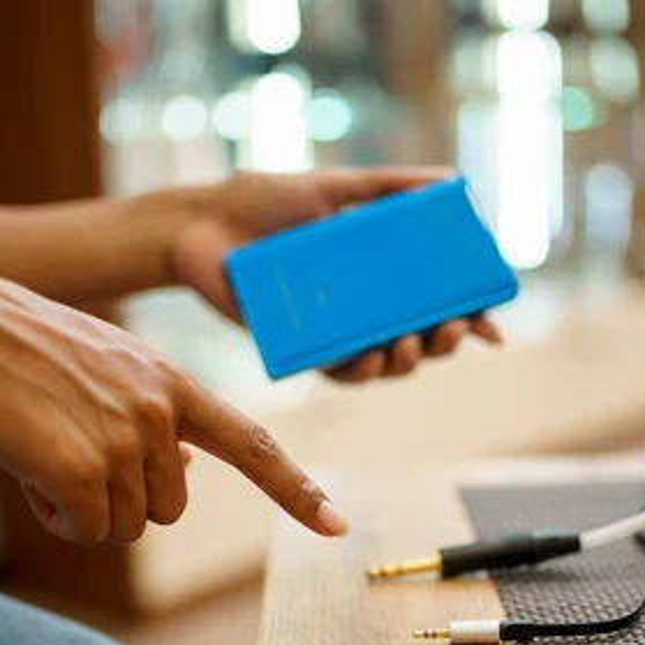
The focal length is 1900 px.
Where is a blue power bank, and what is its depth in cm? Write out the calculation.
Location: (368, 276)
Edges: (243, 315), (495, 241)
Span in pixels = √((495 − 243)² + (315 − 241)²) = 263 px
Real span ≈ 12.6 cm
Distance = focal length × real span ÷ span in pixels = 1900 × 12.6 ÷ 263 = 91.0 cm
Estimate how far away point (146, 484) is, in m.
0.685
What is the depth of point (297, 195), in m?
1.005
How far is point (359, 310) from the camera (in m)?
0.912
